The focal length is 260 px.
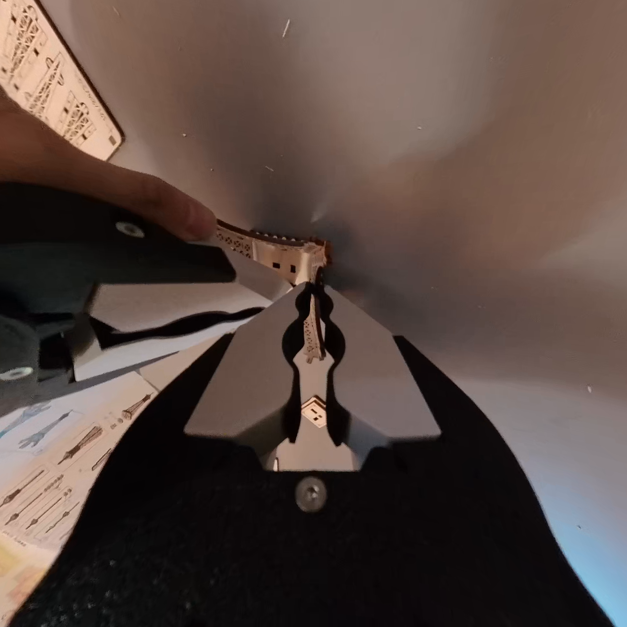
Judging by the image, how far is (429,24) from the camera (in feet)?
0.287

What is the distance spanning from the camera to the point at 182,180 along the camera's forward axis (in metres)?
0.153

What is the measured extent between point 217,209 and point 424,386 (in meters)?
0.143

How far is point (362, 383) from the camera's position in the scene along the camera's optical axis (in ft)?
0.256

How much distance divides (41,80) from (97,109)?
39mm

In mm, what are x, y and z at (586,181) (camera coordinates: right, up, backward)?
(97, 47, -93)

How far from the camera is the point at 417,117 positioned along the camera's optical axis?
101 mm

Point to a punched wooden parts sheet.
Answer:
(57, 85)

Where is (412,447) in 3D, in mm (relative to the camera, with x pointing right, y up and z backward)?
(23, -32, -62)

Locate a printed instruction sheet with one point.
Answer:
(51,458)

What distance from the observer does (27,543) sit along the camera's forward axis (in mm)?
267

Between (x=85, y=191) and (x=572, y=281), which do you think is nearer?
(x=85, y=191)

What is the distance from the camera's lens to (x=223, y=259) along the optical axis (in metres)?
0.092

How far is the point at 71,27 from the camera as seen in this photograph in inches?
5.10

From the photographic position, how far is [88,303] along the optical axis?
0.067m

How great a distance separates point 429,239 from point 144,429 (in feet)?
0.418

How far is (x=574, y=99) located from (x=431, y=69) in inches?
1.84

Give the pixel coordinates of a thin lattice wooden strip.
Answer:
[313, 325]

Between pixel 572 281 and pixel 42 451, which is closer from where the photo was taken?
pixel 572 281

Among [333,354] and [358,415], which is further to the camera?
[333,354]
